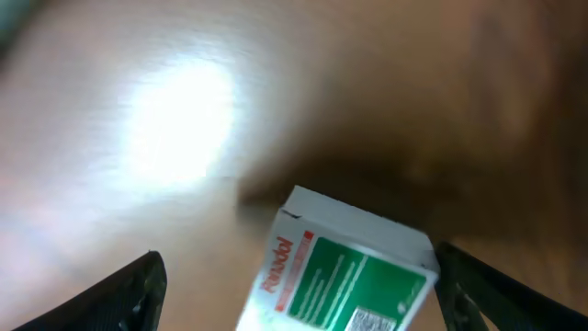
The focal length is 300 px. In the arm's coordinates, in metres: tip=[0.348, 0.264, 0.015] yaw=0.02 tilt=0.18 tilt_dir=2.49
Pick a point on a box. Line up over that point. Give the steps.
Box: pixel (345, 279)
Going straight down, the gripper lands at: (290, 273)
Offset right in the picture ≈ 0.017 m
Offset up in the picture ≈ 0.003 m
Picture right, in the arm's axes = (cos(yaw), sin(yaw)) = (cos(0.02), sin(0.02)) = (1.000, 0.020)
Picture up, in the arm's axes = (-sin(yaw), cos(yaw)) = (-0.020, 1.000)
Move = offset right * picture right + offset up * picture up = 0.017 * (1.000, 0.020) + 0.003 * (-0.020, 1.000) = (0.017, 0.003) m
Target = tip + move = (0.348, 0.264) + (0.017, 0.003) = (0.365, 0.267) m
Distance to move = sqrt(0.017^2 + 0.003^2) = 0.017 m
Lined up before the move (within 0.02 m)? 0.017 < 0.02, so yes
